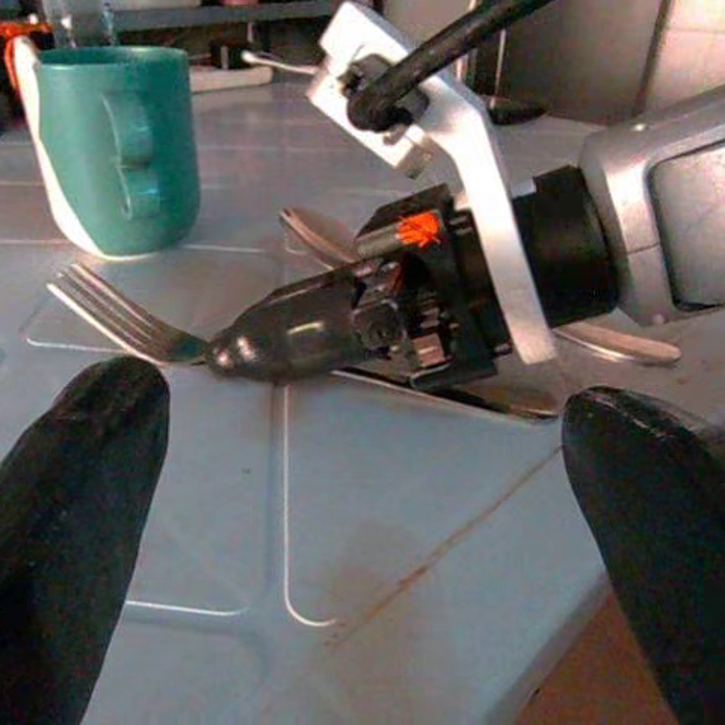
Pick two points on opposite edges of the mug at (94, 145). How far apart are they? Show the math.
Actual size ~ 7.1 cm
Edge pixels: (37, 151), (192, 137)
Size in the image = sqrt((192 - 37)**2 + (151 - 137)**2) = 156 px
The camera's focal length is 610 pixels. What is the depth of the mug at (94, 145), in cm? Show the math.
Distance = focal length * actual size / size in the image = 610 * 7.1 / 156 = 27.8 cm
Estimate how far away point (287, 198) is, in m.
0.39
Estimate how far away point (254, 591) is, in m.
0.15
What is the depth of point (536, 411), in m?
0.21
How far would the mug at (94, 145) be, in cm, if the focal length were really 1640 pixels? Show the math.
Distance = focal length * actual size / size in the image = 1640 * 7.1 / 156 = 74.6 cm
